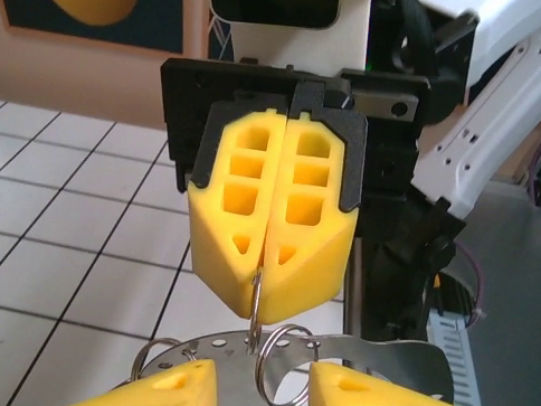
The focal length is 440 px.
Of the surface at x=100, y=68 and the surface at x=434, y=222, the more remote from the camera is the surface at x=100, y=68.
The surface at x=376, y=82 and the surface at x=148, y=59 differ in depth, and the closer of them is the surface at x=376, y=82.
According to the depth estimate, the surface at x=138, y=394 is 0.07m from the camera.
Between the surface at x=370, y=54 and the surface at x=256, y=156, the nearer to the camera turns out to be the surface at x=256, y=156.
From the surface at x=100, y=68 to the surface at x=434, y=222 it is 0.63m.
